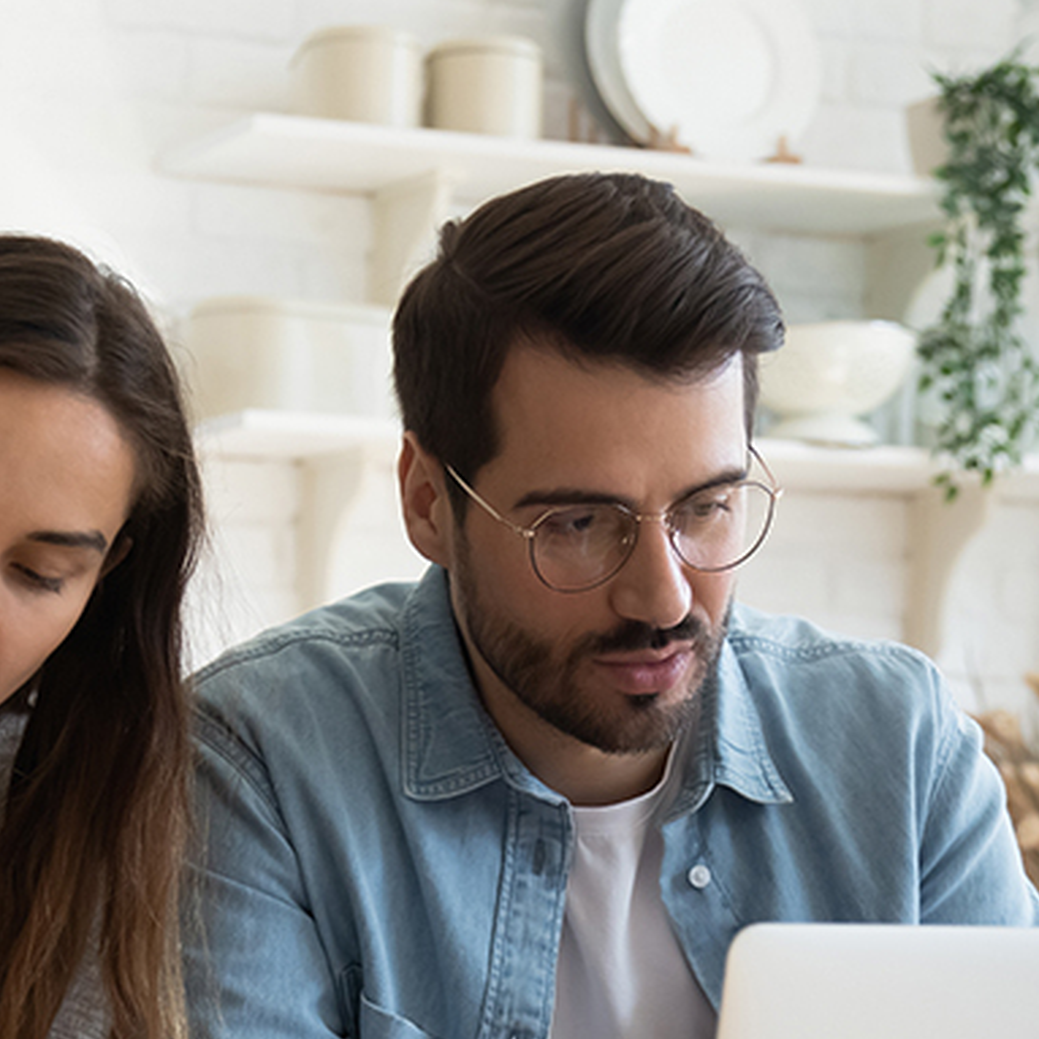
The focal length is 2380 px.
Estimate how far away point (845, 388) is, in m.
3.109
